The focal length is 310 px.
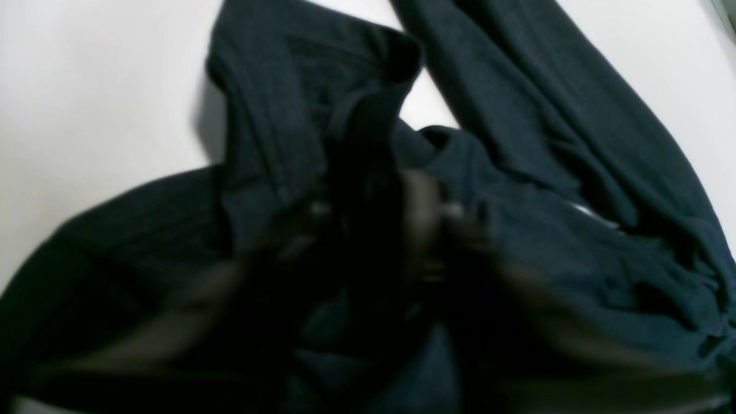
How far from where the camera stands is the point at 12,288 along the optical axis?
0.080m

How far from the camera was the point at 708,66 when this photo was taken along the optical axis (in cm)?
30.2

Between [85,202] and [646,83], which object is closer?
[85,202]

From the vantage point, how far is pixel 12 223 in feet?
0.276

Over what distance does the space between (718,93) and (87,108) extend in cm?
49.7

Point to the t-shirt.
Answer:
(517, 173)

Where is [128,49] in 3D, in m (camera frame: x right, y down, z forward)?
(-0.078, -0.051, 0.098)

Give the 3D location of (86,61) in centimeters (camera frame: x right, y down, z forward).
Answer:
(-8.7, -4.5, 9.3)

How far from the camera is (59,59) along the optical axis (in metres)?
0.090

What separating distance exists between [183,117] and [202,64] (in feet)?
0.066

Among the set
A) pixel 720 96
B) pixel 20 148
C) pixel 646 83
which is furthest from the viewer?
pixel 720 96

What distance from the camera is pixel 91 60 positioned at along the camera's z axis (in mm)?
93

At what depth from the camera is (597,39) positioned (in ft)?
0.715

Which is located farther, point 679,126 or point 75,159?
point 679,126

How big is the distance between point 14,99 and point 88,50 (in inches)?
0.94

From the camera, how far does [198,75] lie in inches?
4.16

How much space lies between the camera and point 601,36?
220mm
